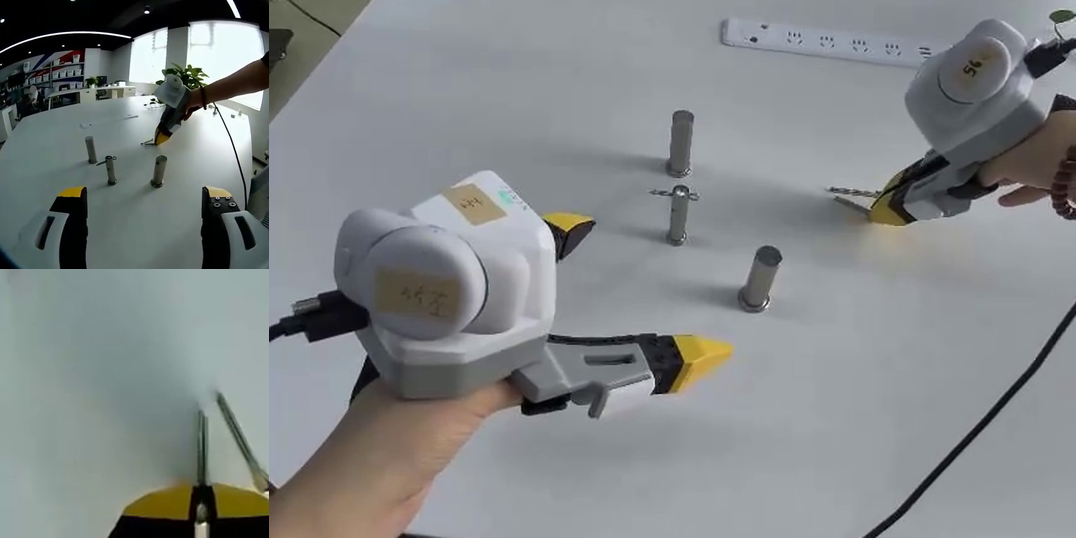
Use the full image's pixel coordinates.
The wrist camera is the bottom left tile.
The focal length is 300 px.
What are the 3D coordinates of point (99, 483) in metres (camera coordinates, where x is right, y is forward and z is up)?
(-0.017, 0.135, -0.038)

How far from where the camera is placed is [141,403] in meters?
0.142

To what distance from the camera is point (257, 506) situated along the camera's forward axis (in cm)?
8.8

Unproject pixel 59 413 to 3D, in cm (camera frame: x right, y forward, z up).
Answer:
(-3.8, 14.5, -0.6)

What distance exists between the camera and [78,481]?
0.136 metres

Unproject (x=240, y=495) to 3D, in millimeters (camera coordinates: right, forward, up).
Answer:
(37, 99, -35)

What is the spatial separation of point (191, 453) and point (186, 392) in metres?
0.030

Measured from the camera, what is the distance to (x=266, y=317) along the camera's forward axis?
0.481 feet

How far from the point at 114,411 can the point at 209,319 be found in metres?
0.070

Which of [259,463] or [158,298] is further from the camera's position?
[158,298]

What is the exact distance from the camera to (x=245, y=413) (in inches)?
5.35

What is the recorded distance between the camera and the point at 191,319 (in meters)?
0.151

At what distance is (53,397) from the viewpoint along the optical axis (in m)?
0.147

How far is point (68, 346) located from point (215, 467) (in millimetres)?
96

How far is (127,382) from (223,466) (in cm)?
6.1

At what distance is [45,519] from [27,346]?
92 mm

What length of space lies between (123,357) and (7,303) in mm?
86

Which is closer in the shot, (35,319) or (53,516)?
(53,516)

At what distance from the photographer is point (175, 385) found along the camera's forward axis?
0.143 m

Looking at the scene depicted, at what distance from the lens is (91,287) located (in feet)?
0.531
